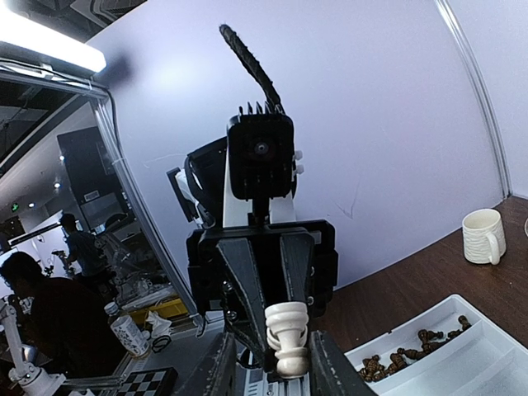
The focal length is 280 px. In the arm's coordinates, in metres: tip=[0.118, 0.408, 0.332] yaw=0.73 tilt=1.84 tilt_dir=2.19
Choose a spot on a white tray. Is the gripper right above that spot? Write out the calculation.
White tray: at (483, 363)
Going straight down, the gripper lands at: (272, 345)
Error right in the image ~ 0.193 m
Error up in the image ~ 0.153 m (measured parallel to the ground, though from here the point appears below the landing spot)
Image right, in the arm's axes = (cos(yaw), sin(yaw)) = (cos(0.73), sin(0.73)) = (0.745, 0.667)
Image up, in the arm's axes = (-sin(yaw), cos(yaw)) = (-0.667, 0.745)
Move = error right * image right + error up * image up = 0.193 * (0.745, 0.667) + 0.153 * (-0.667, 0.745) = (0.042, 0.243) m
New position = tip + move = (0.118, 0.408) + (0.042, 0.243) = (0.160, 0.651) m
Length of the move = sqrt(0.042**2 + 0.243**2) = 0.247 m
Lined up (within 0.02 m)? 0.247 >= 0.02, so no
